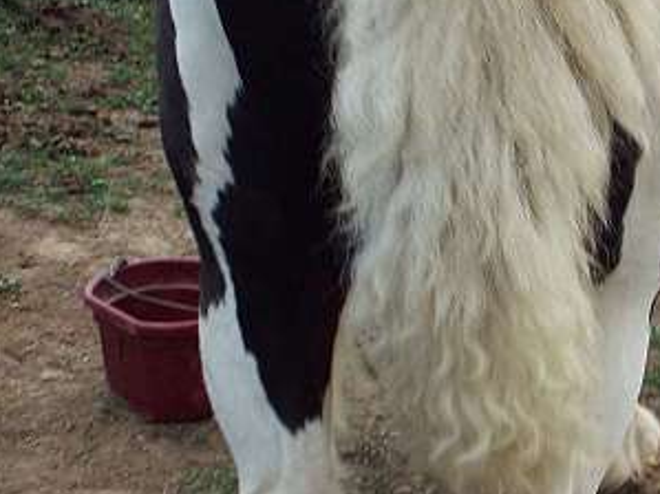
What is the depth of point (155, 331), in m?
3.074
